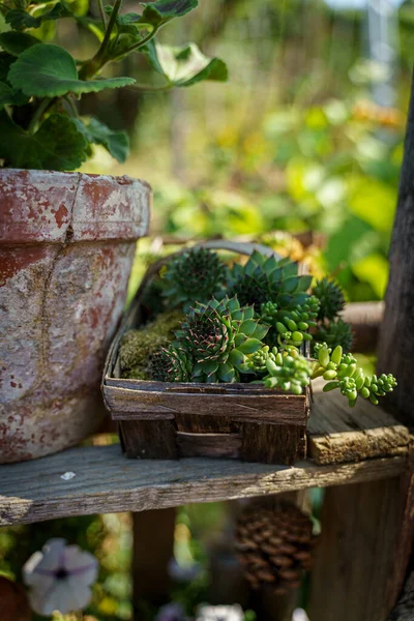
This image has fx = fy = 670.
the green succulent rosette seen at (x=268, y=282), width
0.060 meters.
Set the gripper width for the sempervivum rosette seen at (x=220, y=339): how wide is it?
0.058 meters.
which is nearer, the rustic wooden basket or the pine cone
The rustic wooden basket.
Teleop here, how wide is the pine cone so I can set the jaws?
0.067 meters.
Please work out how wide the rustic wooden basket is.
0.145 meters.
